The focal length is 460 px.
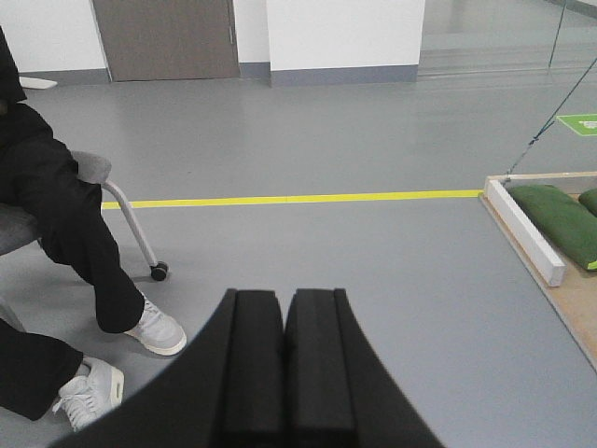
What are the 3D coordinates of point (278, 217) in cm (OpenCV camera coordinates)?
(-3.6, 5.2, 175.3)

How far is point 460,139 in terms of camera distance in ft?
7.403

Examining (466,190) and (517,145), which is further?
(517,145)

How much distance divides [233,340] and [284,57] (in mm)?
3020

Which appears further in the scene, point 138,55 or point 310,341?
point 138,55

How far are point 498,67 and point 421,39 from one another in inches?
24.34

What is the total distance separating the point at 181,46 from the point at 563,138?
238.7cm

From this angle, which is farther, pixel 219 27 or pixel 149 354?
pixel 219 27

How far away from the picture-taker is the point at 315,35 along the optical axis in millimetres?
2888

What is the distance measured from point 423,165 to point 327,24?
4.211ft

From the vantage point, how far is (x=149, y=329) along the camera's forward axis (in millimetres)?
1217

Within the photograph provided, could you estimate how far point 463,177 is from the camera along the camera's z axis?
76.81 inches

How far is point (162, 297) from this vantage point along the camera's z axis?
141.8cm

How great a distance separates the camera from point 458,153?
2.140 metres

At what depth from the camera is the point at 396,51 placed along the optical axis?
2936mm

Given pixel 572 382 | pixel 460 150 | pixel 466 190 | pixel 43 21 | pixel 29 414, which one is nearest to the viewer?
pixel 29 414

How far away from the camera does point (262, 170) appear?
2.091 meters

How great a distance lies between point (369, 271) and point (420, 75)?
201.2 cm

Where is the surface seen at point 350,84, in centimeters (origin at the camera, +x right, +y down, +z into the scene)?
(40.8, -78.7, 303.2)

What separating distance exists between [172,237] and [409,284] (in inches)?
33.31

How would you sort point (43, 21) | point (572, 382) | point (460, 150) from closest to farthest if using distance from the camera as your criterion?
point (572, 382) → point (460, 150) → point (43, 21)

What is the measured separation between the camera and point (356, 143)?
7.467ft

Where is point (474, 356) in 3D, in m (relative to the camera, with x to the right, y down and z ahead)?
(0.472, 0.384, 1.178)
